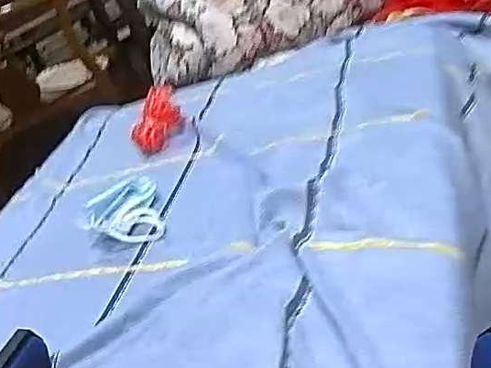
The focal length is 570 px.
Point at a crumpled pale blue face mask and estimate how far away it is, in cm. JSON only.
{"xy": [125, 211], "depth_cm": 47.8}
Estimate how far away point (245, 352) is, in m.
0.31
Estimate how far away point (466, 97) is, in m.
0.56
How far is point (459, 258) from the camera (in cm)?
32.0
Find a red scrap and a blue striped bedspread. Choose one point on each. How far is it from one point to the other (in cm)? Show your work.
Red scrap: pixel (158, 119), depth ≈ 59.6 cm
Blue striped bedspread: pixel (261, 218), depth ≈ 39.9 cm
Difference in the image plane ≈ 14.5 cm
Depth difference = 59.6 − 39.9 = 19.7 cm
Distance = √(difference in the image plane² + depth difference²) = √(14.5² + 19.7²) = 24.5 cm
